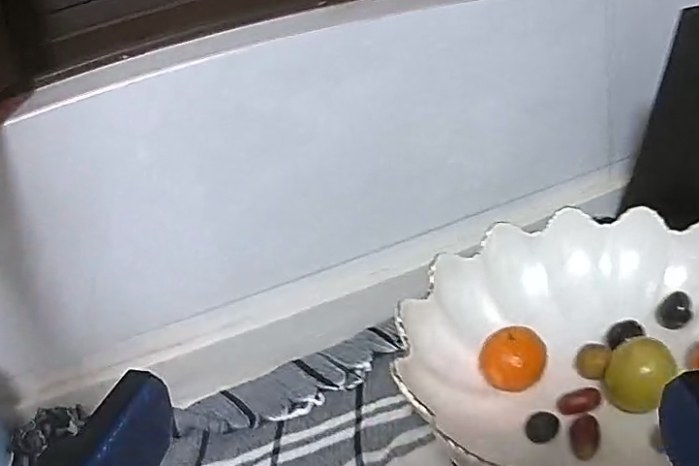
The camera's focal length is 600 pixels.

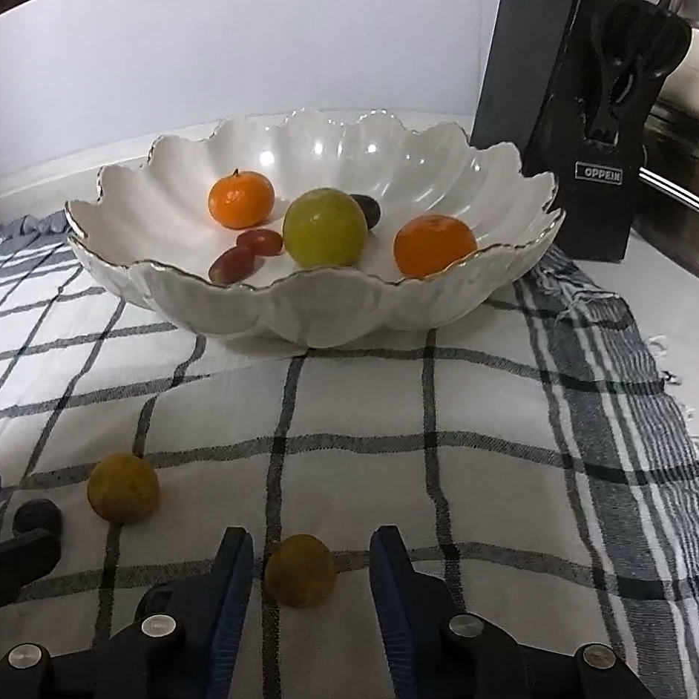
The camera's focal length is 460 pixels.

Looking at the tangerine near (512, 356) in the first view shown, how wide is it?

1.8 inches

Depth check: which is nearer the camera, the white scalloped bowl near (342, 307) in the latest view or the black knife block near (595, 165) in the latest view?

The white scalloped bowl

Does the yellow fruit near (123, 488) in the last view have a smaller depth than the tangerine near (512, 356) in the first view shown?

Yes

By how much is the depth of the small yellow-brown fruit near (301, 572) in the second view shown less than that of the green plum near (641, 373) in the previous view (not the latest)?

8.2 inches

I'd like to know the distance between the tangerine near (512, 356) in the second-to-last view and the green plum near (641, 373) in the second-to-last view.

3.4 inches

